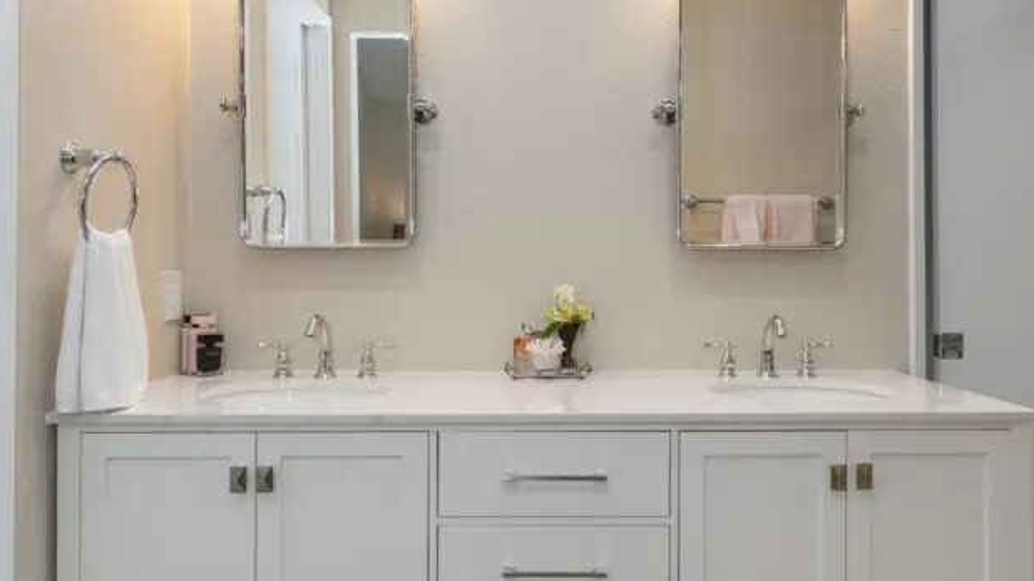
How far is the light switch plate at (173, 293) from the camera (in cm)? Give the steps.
Opposite edges: (171, 269), (172, 322)
Physical size ≈ 12.6 cm
Size in pixels = √((172 − 171)² + (322 − 269)²) = 53 px
Focal length ≈ 990 px
Depth = focal length × physical size ÷ size in pixels = 990 × 12.6 ÷ 53 = 235.4 cm
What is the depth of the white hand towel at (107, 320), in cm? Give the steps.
Opposite edges: (100, 230), (100, 413)
Physical size ≈ 33.7 cm
Size in pixels = 413 − 230 = 183 px
Depth = focal length × physical size ÷ size in pixels = 990 × 33.7 ÷ 183 = 182.3 cm
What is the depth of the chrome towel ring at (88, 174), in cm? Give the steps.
Opposite edges: (85, 148), (85, 235)
Physical size ≈ 16.5 cm
Size in pixels = 235 − 148 = 87 px
Depth = focal length × physical size ÷ size in pixels = 990 × 16.5 ÷ 87 = 187.8 cm
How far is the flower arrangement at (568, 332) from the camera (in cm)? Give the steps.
Opposite edges: (579, 296), (560, 366)
Physical size ≈ 17.4 cm
Size in pixels = √((579 − 560)² + (366 − 296)²) = 73 px
Depth = focal length × physical size ÷ size in pixels = 990 × 17.4 ÷ 73 = 236.0 cm
